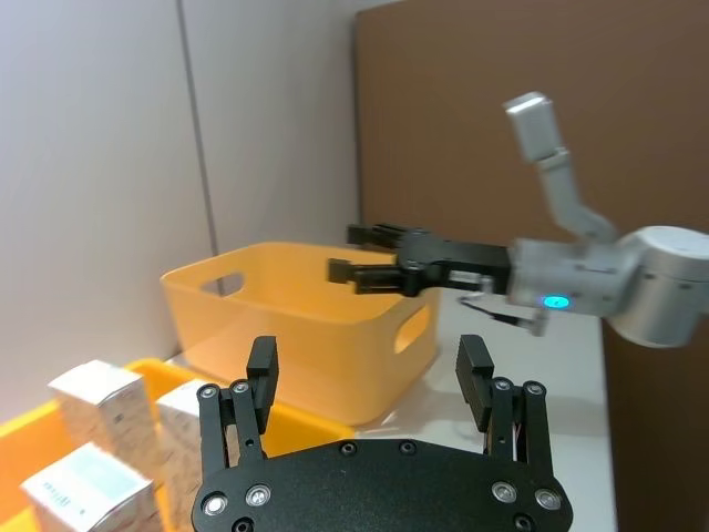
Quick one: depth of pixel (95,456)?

around 24.0 centimetres

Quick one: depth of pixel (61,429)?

around 35.0 centimetres

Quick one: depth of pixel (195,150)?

around 57.7 centimetres

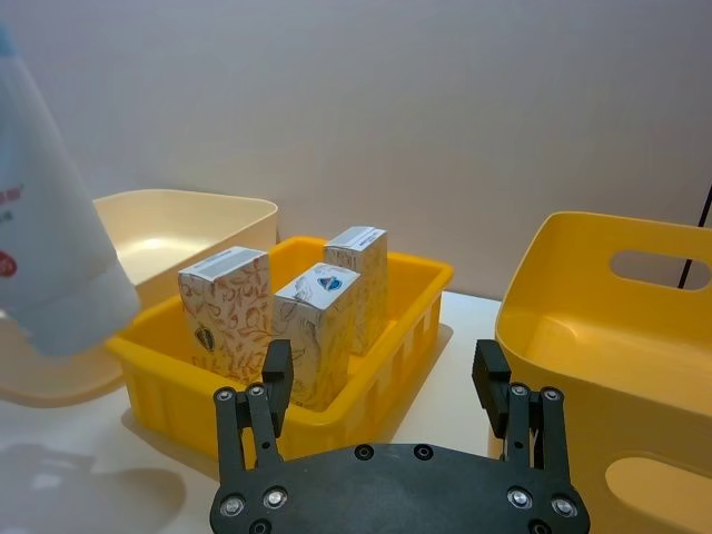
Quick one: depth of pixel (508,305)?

around 27.7 centimetres

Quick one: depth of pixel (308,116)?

around 51.5 centimetres

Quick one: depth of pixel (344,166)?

around 52.1 centimetres

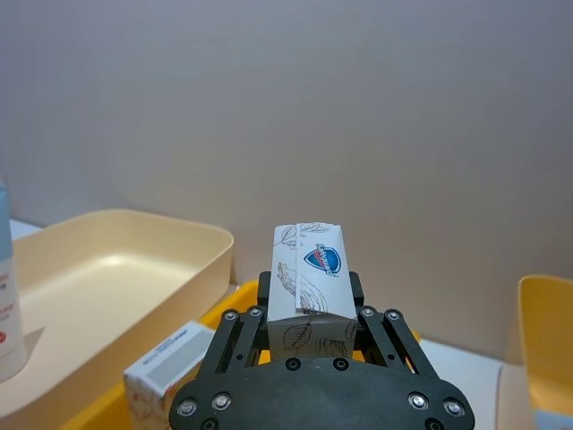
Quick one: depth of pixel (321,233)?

around 16.6 centimetres

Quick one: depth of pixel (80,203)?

around 60.6 centimetres

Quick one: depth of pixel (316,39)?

around 36.8 centimetres

